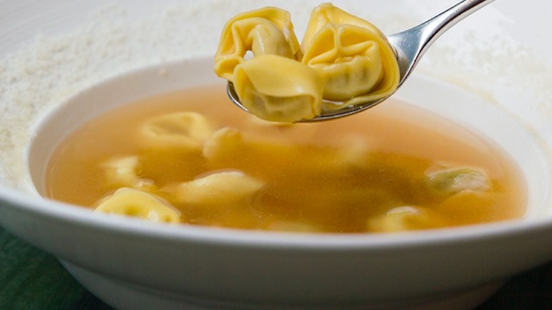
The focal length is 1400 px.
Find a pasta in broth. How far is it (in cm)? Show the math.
Pixel: (281, 168)
Opposite edges: (33, 168), (522, 182)
Apparent size = √((522 - 33)² + (182 - 168)²) = 489 px
Physical size ≈ 14.6 cm
Distance from the camera = focal length × physical size / apparent size = 1400 × 14.6 / 489 = 41.8 cm
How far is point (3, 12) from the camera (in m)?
0.441
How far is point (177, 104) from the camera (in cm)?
45.2
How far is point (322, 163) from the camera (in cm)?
42.3
